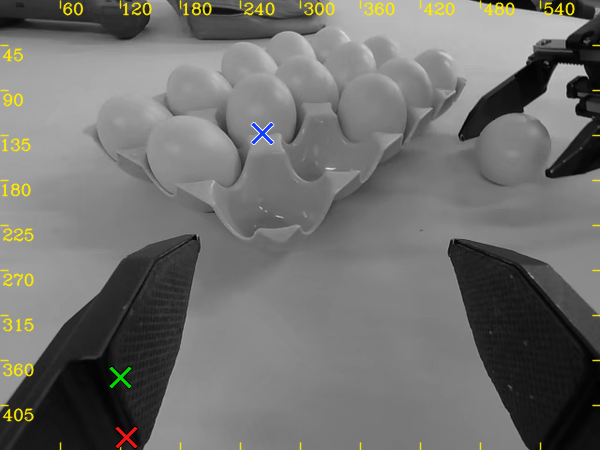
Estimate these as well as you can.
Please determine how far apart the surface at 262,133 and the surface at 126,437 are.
15.4 cm.
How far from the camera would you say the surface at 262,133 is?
19.2 cm.
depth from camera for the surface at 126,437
6.3 cm.
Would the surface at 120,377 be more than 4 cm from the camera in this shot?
Yes.
